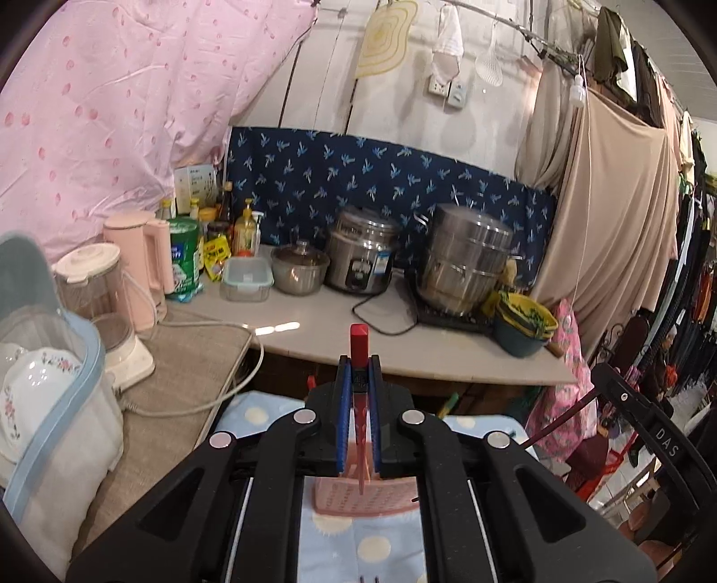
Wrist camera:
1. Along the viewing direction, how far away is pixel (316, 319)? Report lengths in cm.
74.3
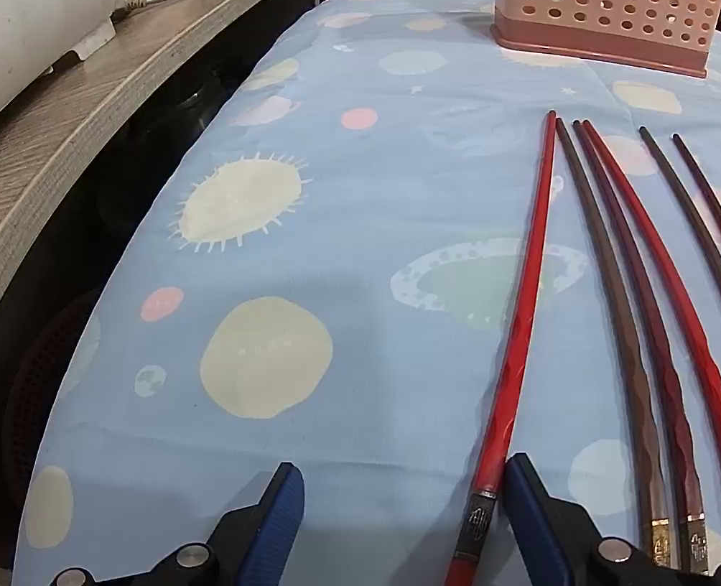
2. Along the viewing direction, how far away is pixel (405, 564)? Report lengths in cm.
10.2
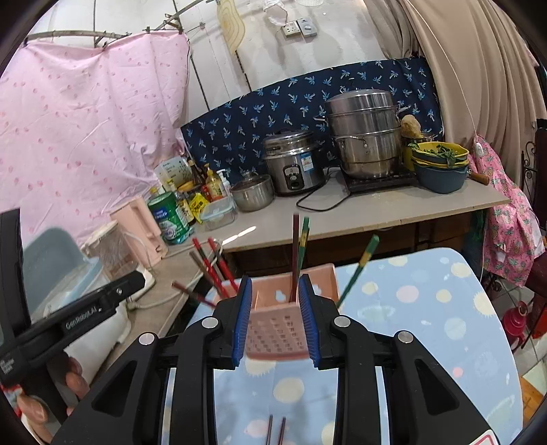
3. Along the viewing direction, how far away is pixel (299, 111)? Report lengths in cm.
93.2
